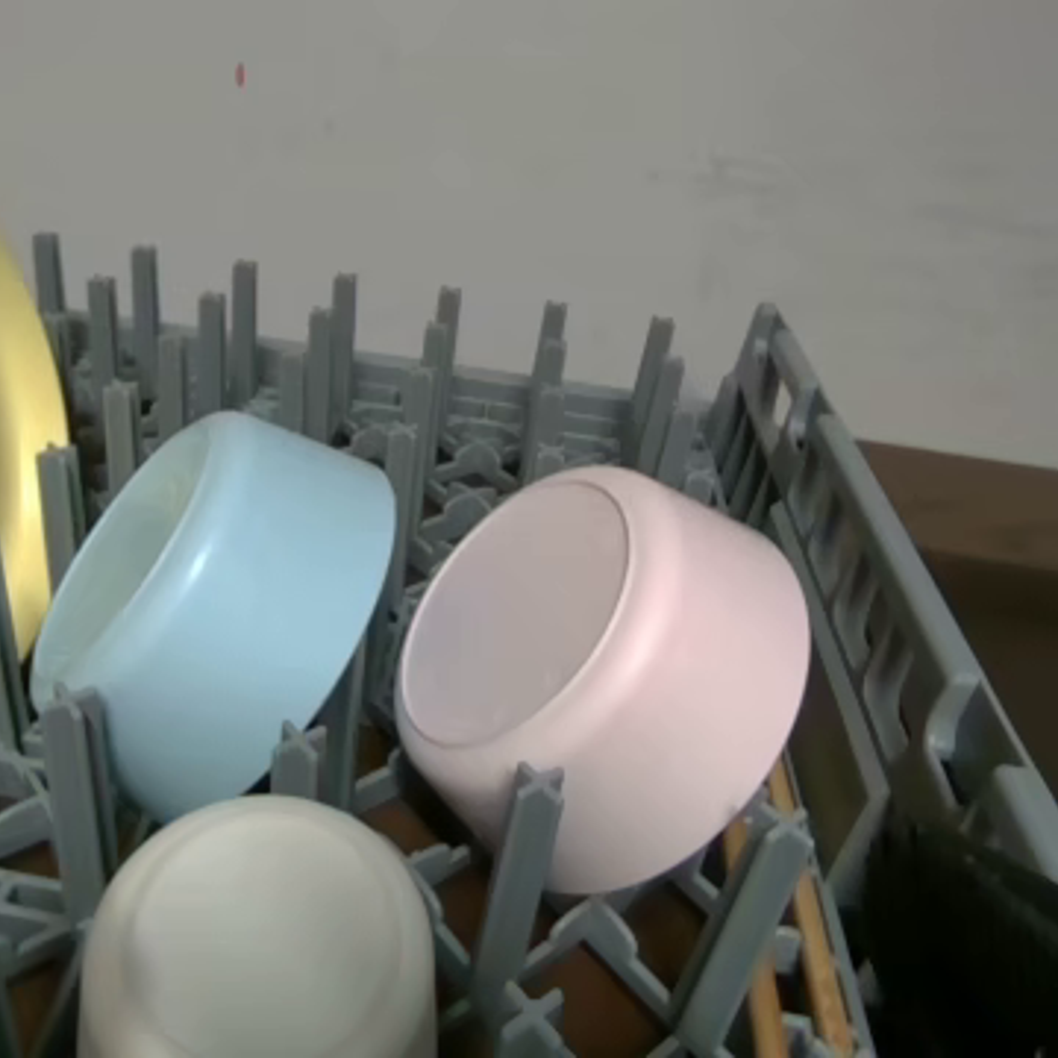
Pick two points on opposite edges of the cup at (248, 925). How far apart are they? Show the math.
Physical span ≈ 5.5 cm
Edge pixels: (92, 925), (430, 925)
Span in the image = 430 - 92 = 338 px
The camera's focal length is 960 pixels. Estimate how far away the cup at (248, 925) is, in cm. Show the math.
Depth = focal length · physical span / span in the image = 960 · 5.5 / 338 = 15.6 cm
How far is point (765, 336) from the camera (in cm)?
45.7
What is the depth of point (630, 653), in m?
0.21
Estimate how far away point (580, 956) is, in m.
0.26
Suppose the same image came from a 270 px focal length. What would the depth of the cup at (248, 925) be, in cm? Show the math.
Depth = focal length · physical span / span in the image = 270 · 5.5 / 338 = 4.4 cm
